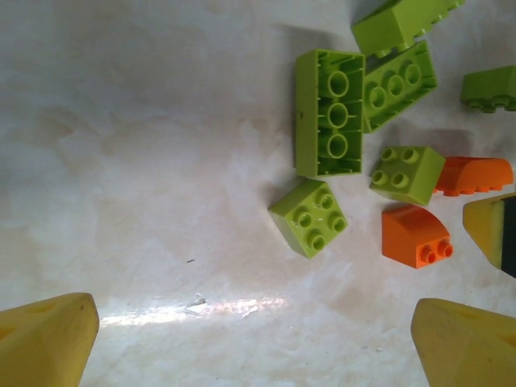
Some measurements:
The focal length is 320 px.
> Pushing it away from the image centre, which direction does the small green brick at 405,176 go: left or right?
Right.
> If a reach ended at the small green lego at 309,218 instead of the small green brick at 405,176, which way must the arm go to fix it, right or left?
Right.
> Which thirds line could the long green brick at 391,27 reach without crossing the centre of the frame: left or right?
Right.
